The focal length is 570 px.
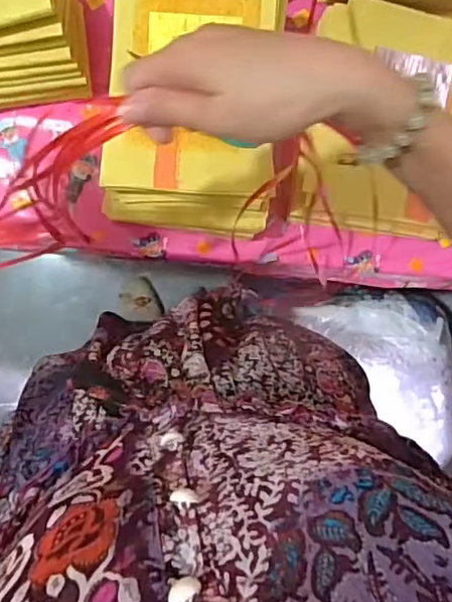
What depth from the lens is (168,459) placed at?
0.310m

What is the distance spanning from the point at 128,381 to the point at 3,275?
987 millimetres

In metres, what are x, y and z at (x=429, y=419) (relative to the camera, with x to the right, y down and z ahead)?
(0.301, 0.170, 0.904)

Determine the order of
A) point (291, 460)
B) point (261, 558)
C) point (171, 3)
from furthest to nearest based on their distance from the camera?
point (171, 3)
point (291, 460)
point (261, 558)

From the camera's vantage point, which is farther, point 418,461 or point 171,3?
point 171,3

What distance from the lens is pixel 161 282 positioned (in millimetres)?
1365

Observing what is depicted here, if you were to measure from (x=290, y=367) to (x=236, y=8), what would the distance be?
34.3 cm

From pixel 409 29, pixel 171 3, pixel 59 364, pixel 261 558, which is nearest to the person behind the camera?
pixel 261 558

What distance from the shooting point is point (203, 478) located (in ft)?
0.943

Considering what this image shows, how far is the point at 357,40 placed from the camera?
1.985ft

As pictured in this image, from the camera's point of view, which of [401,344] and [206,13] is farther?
[401,344]

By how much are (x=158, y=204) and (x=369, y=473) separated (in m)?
0.373

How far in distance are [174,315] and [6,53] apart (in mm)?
317

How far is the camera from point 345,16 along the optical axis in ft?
1.963

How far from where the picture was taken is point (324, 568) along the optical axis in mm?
228

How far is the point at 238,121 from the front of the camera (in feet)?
0.897

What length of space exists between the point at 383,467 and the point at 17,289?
4.064ft

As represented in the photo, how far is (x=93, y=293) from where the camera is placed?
4.510 feet

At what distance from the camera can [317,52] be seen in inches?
10.19

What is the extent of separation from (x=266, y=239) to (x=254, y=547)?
1.478 feet

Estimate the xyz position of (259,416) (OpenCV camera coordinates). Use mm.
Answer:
(18, 64, 341)

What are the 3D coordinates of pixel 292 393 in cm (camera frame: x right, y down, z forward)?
(5.1, 7.0, 46.8)

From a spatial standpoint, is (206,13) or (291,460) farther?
(206,13)
